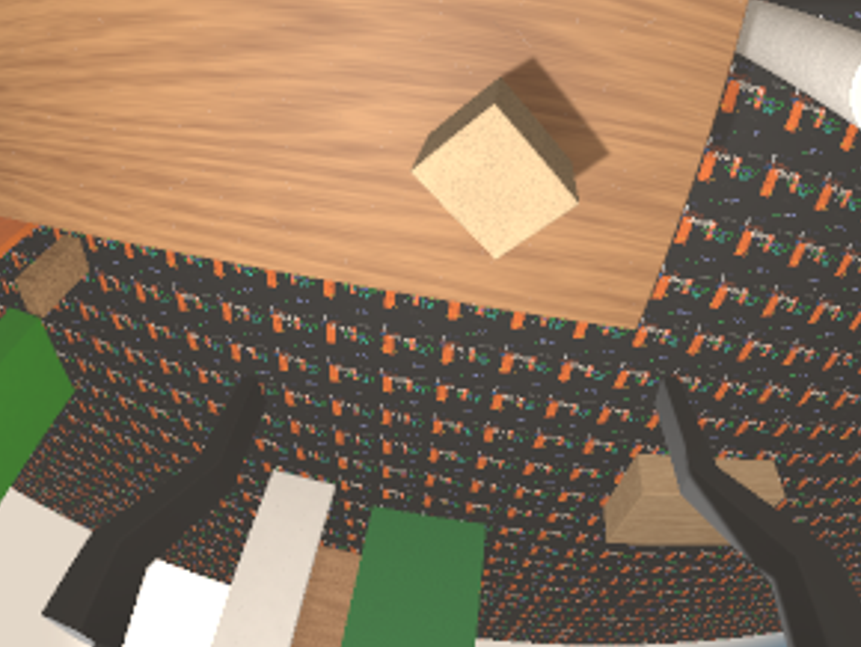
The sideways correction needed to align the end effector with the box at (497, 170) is fourteen millimetres right.
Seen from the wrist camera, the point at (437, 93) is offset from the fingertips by thirty-five millimetres left.
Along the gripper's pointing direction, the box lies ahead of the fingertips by two hundred fifty-six millimetres.
